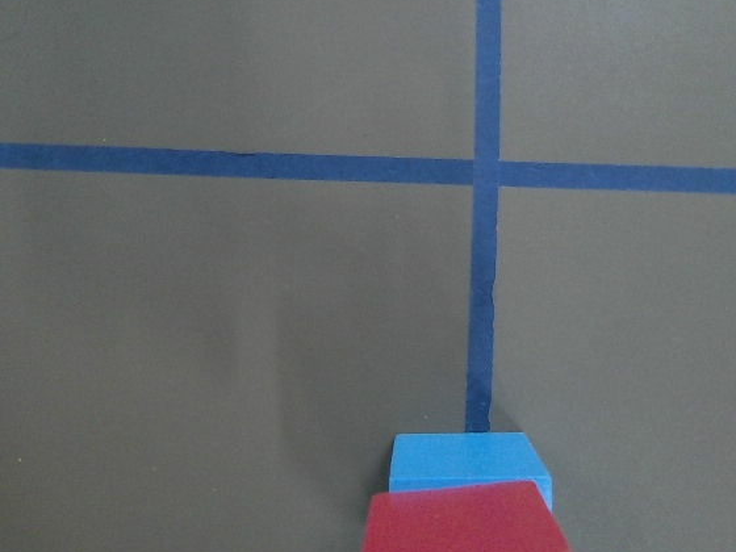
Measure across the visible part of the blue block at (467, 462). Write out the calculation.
Real size ≈ 5.4 cm
Edges: (393, 454), (548, 472)
Size in the image = √((548 - 393)² + (472 - 454)²) = 156 px
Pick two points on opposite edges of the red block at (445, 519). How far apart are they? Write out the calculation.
Real size ≈ 4.8 cm
Edges: (368, 519), (553, 519)
Size in the image = 553 - 368 = 185 px
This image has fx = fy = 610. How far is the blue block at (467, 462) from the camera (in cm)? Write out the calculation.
Distance = focal length · real size / size in the image = 610 · 5.4 / 156 = 21.1 cm
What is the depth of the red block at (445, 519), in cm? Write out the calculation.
Distance = focal length · real size / size in the image = 610 · 4.8 / 185 = 15.8 cm
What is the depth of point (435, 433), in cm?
23.5
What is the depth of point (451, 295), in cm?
23.6
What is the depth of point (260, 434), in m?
0.234
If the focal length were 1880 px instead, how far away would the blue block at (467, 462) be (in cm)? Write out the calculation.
Distance = focal length · real size / size in the image = 1880 · 5.4 / 156 = 65.1 cm
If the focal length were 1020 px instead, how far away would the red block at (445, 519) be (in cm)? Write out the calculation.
Distance = focal length · real size / size in the image = 1020 · 4.8 / 185 = 26.5 cm
